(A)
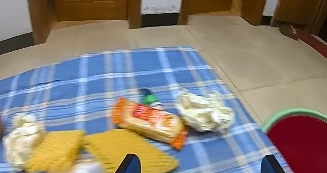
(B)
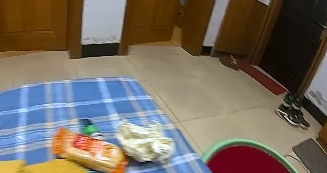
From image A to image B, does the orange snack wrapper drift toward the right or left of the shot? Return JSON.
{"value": "left"}
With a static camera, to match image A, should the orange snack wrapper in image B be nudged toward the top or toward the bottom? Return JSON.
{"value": "toward the top"}
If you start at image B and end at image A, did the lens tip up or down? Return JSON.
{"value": "down"}
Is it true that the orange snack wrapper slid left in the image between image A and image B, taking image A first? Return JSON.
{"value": "yes"}
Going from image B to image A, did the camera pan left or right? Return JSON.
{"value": "left"}
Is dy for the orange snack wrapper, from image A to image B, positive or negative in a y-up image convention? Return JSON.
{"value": "negative"}
